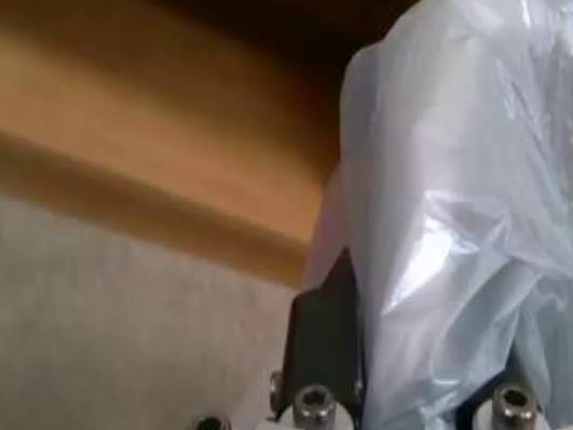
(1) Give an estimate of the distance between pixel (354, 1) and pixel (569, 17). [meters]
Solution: My estimate is 0.572 m.
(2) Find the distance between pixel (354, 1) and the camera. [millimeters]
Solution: The camera is 672 mm from pixel (354, 1).
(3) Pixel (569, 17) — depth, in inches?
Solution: Somewhere near 4.9 in.
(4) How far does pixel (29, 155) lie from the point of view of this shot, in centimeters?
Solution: Maybe 43.2 cm.
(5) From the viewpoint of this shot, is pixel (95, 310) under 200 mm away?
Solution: no
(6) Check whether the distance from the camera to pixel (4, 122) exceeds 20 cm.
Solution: yes
